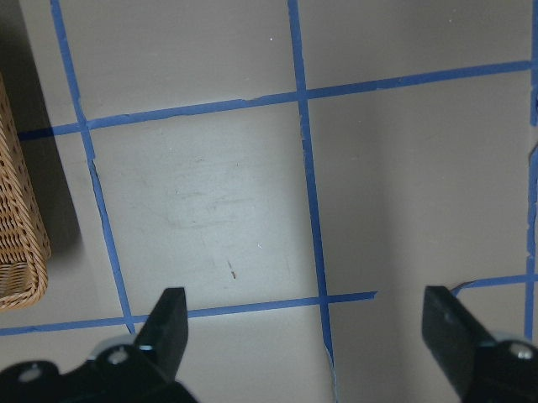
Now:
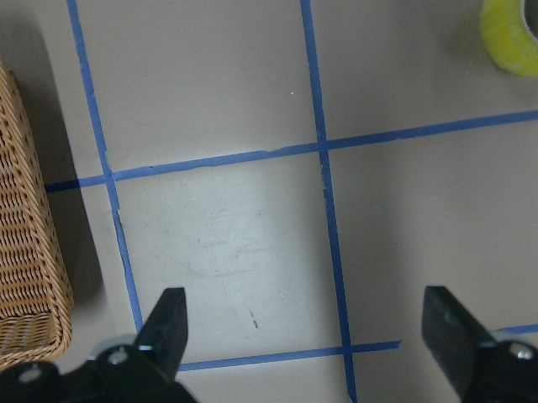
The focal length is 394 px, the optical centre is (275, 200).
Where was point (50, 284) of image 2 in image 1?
[24, 231]
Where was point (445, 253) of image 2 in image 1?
[422, 207]
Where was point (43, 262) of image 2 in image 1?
[16, 208]
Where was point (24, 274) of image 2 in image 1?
[1, 225]
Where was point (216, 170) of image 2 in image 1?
[193, 118]
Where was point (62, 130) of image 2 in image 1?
[33, 75]
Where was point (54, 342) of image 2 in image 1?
[30, 288]
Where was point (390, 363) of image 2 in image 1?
[365, 313]
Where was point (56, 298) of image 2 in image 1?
[31, 245]
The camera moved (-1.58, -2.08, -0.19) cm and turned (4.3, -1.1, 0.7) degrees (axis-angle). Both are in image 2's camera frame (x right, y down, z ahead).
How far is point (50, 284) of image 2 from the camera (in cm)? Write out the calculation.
Same point in image 1: (24, 231)
Lens distortion: small
Without the rotation = (24, 231) rotated by (-4.3, 1.1, -0.7) degrees = (33, 263)
Shift in y = 263 - 284 = -21 px
Pixels from centre = 263 - 200 = 63 px
Depth = (focal length * move down - pixels from centre * move ahead) / shift = (394 * (-2.08) - 63 * (-0.19)) / (-21) = (-819.52 - (-11.97)) / (-21) = -807.55 / (-21) = 38.5 cm
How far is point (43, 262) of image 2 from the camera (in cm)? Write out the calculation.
Same point in image 1: (16, 208)
Lens distortion: small
Without the rotation = (16, 208) rotated by (-4.3, 1.1, -0.7) degrees = (26, 241)
Shift in y = 241 - 262 = -21 px
Pixels from centre = 241 - 200 = 41 px
Depth = (focal length * move down - pixels from centre * move ahead) / shift = (394 * (-2.08) - 41 * (-0.19)) / (-21) = (-819.52 - (-7.79)) / (-21) = -811.73 / (-21) = 38.7 cm
